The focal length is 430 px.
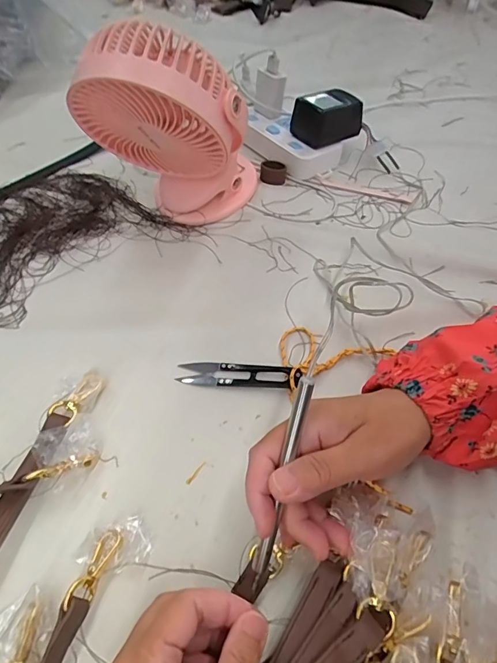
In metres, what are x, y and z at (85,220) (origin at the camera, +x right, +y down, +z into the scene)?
(-0.174, -0.118, 0.462)

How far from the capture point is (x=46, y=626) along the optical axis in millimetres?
254

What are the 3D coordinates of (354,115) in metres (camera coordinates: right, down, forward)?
(0.119, -0.243, 0.487)

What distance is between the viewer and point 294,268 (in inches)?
17.08

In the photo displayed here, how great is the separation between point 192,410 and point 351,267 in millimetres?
215

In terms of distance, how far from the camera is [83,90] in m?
0.332

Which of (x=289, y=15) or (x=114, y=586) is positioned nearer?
(x=114, y=586)

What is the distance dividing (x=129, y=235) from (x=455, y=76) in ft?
1.835

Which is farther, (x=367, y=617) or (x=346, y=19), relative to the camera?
(x=346, y=19)

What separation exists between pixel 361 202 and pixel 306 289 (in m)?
0.141

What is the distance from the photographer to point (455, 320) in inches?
15.55

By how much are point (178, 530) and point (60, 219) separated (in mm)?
338

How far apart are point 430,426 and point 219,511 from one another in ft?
0.504

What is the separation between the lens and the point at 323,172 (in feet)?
1.672

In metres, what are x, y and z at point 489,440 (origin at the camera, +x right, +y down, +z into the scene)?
(0.153, 0.070, 0.276)

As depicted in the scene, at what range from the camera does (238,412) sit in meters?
0.347

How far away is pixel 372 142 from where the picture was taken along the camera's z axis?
51.9 centimetres

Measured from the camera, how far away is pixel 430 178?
514mm

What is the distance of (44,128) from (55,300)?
281 millimetres

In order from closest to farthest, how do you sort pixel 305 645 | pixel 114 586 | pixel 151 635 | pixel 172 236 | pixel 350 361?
pixel 151 635 → pixel 305 645 → pixel 114 586 → pixel 350 361 → pixel 172 236

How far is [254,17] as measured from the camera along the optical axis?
771mm

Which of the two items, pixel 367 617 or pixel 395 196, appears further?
pixel 395 196

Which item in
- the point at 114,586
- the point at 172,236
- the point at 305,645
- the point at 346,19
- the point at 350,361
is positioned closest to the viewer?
the point at 305,645
